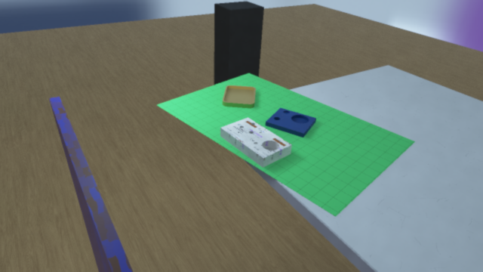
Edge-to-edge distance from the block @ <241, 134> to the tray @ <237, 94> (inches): 3.9
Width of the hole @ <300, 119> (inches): 1.9
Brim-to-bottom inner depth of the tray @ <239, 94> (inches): 0.4
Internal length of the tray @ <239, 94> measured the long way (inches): 4.5
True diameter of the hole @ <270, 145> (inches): 1.6
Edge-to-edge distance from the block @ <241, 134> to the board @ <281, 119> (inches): 1.5
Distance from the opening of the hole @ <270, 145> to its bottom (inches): 0.8
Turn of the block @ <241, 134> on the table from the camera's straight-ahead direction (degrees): 41
